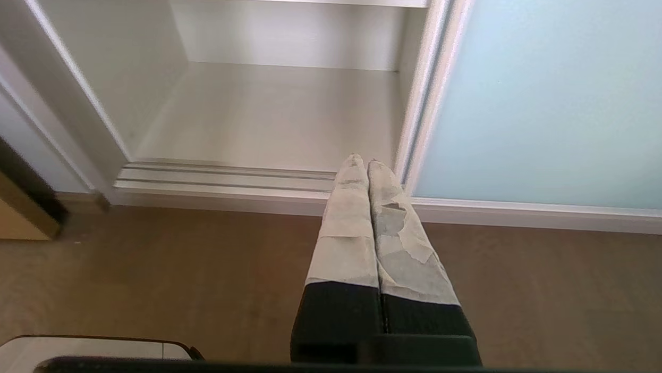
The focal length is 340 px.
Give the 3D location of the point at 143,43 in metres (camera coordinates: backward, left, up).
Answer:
(-0.968, 0.533, 0.405)

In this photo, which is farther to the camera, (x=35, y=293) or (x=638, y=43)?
(x=35, y=293)

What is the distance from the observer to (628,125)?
64.6cm

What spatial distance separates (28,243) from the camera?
0.87 metres

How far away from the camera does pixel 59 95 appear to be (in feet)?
2.35

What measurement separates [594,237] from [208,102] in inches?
47.03

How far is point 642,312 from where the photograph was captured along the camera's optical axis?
784mm

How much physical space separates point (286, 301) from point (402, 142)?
450 millimetres

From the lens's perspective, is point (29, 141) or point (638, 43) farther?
point (29, 141)

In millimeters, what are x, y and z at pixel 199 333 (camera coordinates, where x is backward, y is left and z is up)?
(-742, 287, -321)

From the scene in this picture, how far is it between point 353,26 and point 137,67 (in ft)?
2.19

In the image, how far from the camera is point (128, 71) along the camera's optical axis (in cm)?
91.1

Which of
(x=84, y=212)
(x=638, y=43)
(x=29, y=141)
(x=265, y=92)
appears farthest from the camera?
(x=265, y=92)

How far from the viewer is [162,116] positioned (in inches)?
42.09

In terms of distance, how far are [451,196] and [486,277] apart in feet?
0.70

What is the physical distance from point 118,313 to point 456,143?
0.83 metres

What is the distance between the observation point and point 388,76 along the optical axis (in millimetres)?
1205

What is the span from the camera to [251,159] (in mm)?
962

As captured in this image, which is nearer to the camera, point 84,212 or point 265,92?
point 84,212

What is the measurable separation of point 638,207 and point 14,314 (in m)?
1.50

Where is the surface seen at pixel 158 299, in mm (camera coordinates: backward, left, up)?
(-787, 399, -260)

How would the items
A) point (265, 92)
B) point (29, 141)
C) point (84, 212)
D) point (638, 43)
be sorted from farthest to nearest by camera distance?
point (265, 92) > point (84, 212) > point (29, 141) > point (638, 43)

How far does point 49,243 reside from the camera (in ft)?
2.85
